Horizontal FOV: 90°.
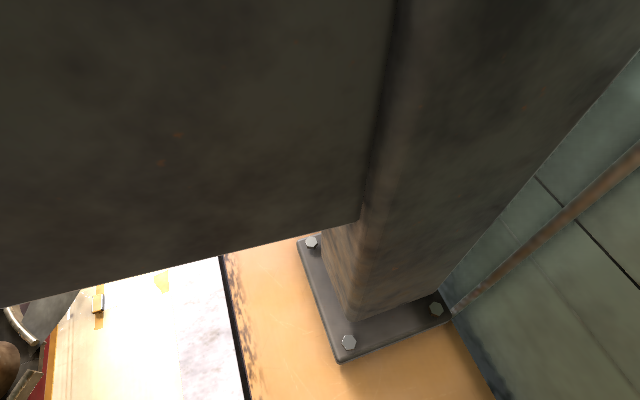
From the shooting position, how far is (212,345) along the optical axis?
0.409m

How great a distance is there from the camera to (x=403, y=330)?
388mm

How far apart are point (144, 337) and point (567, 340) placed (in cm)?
46.0

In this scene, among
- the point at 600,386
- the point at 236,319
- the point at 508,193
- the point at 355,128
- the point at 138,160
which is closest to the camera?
the point at 138,160

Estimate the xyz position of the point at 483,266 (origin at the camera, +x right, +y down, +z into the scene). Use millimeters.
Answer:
(180, 73, 356)

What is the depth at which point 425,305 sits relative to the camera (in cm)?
40.5

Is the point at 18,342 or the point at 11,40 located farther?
the point at 18,342

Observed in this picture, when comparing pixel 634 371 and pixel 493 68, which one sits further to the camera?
pixel 634 371

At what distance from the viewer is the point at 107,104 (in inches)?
3.76

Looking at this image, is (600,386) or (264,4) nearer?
(264,4)

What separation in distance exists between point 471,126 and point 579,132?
0.128 meters

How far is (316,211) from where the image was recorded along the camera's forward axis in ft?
0.601

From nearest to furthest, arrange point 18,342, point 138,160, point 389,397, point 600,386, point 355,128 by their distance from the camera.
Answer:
point 138,160 < point 355,128 < point 600,386 < point 18,342 < point 389,397

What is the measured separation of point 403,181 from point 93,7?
132mm

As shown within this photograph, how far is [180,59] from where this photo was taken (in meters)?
0.093

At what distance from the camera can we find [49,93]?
88mm

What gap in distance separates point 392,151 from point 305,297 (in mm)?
336

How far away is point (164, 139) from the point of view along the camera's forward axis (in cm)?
11.2

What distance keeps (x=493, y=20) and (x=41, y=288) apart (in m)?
0.218

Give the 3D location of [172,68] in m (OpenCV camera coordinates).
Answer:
(-0.043, -0.038, 0.094)

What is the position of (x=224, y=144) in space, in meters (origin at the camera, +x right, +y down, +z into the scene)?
(-0.036, -0.021, 0.122)

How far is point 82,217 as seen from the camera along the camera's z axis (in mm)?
127

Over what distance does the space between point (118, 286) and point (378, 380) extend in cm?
37.0
